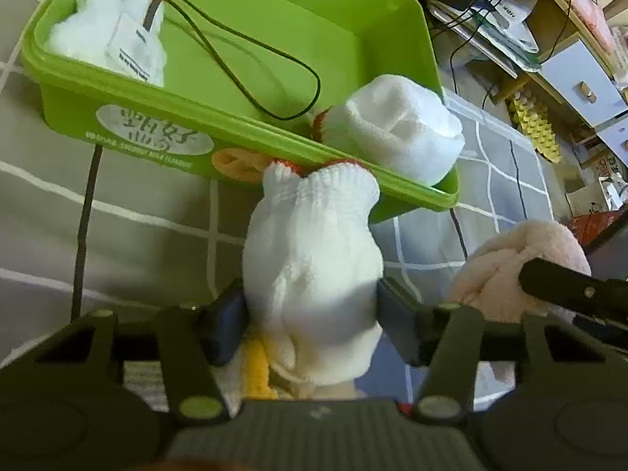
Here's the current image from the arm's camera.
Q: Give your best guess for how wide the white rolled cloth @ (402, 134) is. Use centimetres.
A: Maybe 7.3 centimetres.
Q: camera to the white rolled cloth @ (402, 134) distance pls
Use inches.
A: Estimated at 7.8 inches.
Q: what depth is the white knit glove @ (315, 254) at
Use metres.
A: 0.136 metres or so.
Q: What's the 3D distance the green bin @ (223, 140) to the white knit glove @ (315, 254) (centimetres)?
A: They're about 8.3 centimetres apart.
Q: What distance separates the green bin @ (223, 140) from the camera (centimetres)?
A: The green bin @ (223, 140) sits about 18.9 centimetres away.
